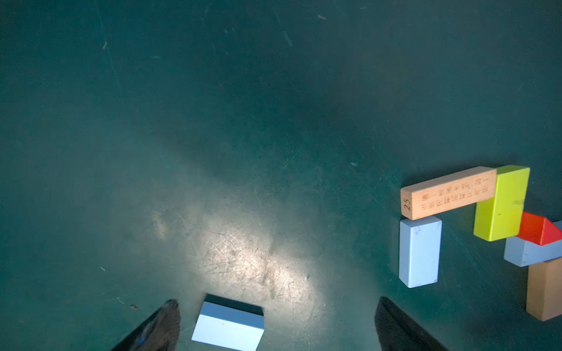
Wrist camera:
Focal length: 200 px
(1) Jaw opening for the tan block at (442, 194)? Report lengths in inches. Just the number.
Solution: 1.1
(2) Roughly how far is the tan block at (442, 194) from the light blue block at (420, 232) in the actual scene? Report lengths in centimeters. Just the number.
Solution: 3.4
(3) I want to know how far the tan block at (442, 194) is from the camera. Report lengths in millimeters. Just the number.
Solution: 163
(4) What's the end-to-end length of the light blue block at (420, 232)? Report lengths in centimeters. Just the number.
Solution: 6.2
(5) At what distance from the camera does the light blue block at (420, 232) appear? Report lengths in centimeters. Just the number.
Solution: 17.0
